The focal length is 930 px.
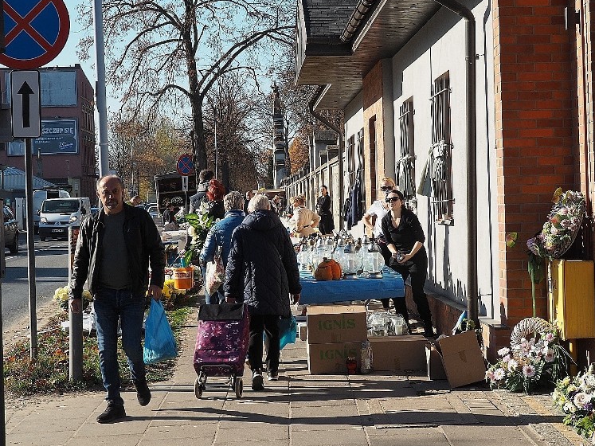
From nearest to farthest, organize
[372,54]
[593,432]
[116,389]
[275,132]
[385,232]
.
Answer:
[593,432] < [116,389] < [385,232] < [372,54] < [275,132]

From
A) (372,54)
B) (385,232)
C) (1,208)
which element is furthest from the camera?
(372,54)

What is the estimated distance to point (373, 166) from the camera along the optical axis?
59.6 feet

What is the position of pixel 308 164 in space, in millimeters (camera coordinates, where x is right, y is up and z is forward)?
(521, 2733, 43307)

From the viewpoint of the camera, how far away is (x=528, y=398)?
24.1 feet

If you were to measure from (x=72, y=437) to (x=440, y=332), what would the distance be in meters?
5.49

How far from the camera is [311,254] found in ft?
34.4

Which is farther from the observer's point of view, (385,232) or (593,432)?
(385,232)

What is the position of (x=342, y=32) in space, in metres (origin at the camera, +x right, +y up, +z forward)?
(0.69, 2.92, 14.19)

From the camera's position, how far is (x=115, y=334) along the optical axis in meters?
7.34

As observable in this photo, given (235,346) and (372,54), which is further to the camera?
(372,54)

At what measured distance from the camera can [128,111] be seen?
1084 inches

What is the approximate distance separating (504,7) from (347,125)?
1534 centimetres

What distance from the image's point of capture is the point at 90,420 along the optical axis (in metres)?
7.09

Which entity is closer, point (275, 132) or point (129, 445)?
point (129, 445)

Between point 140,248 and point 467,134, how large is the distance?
333cm

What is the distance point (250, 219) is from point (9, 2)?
2798 millimetres

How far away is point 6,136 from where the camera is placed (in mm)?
5013

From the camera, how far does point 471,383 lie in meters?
7.97

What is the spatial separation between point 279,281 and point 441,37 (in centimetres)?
421

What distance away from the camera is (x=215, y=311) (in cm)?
803

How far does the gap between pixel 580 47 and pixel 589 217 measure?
53.9 inches

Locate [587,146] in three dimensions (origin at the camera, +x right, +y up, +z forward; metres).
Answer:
(2.26, 0.59, 7.21)
